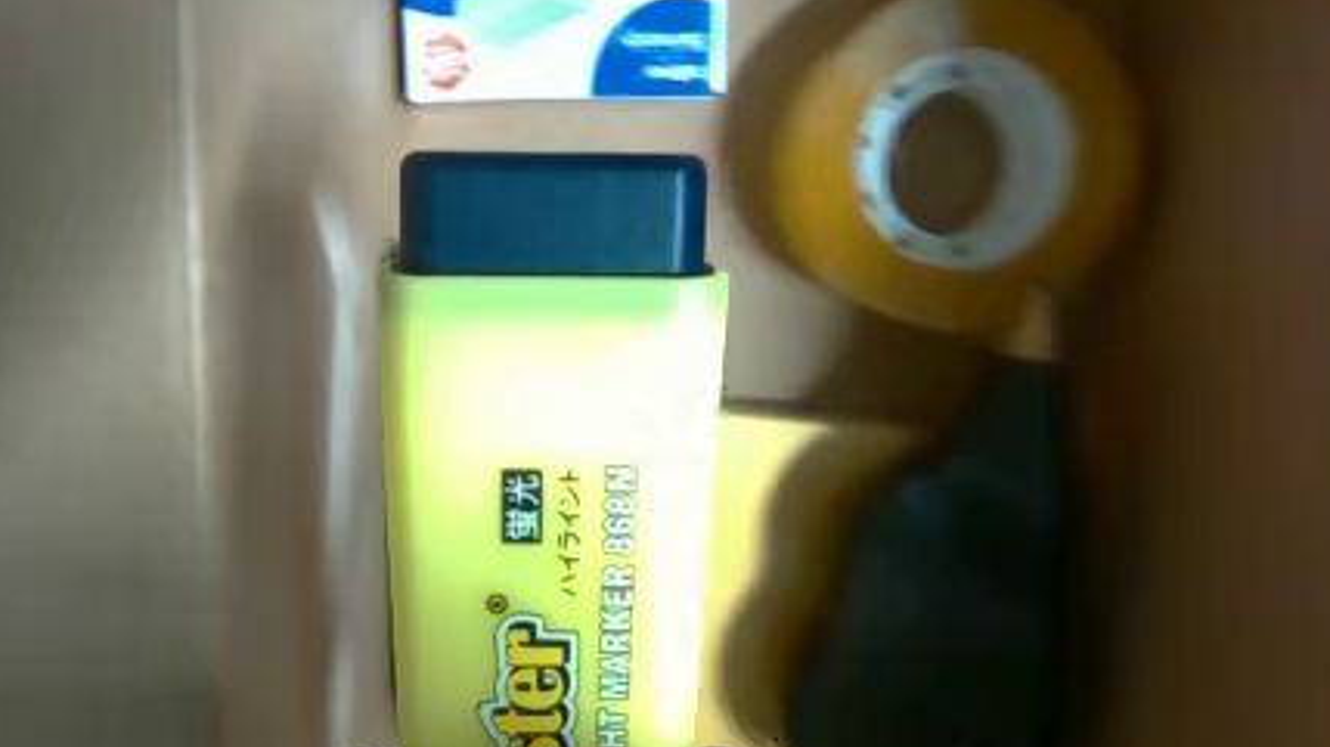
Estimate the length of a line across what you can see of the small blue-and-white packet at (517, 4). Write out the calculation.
Real size ≈ 5.8 cm
Endpoints: (398, 4), (727, 4)
Size in the image = 727 − 398 = 329 px
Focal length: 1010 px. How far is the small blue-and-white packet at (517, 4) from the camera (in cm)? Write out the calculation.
Depth = focal length × real size ÷ size in the image = 1010 × 5.8 ÷ 329 = 17.8 cm
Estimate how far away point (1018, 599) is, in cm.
18.6
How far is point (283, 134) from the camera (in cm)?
18.6
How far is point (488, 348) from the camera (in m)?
0.07
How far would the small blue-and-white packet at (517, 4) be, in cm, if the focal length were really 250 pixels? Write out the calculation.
Depth = focal length × real size ÷ size in the image = 250 × 5.8 ÷ 329 = 4.4 cm
